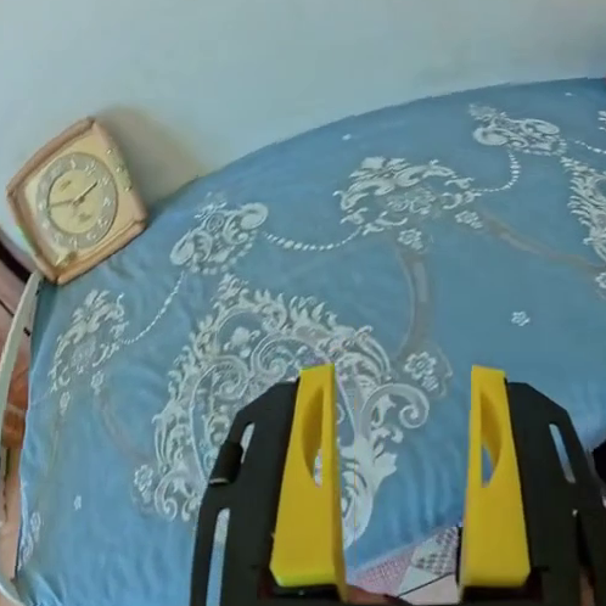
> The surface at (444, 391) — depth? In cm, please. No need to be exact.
48 cm
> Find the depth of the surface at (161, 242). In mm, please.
1041 mm
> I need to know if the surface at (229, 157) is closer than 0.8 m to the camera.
no
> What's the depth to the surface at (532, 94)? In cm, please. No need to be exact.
105 cm
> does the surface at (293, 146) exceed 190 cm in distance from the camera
no
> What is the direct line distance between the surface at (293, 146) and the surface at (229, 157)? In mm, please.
246 mm
